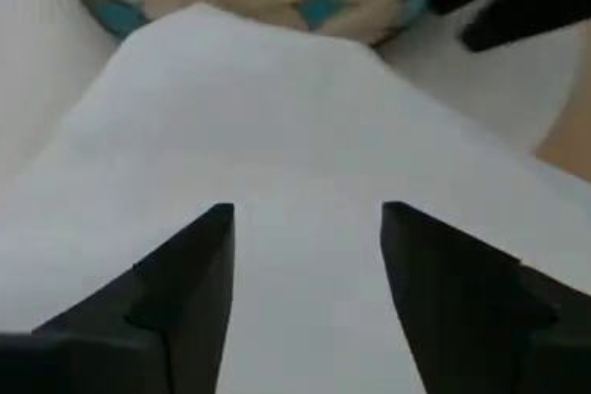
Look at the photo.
**from the fingertips, is the white napkin at (238, 112) under 20 centimeters away
Write 1 for yes and 0 for no.**
1

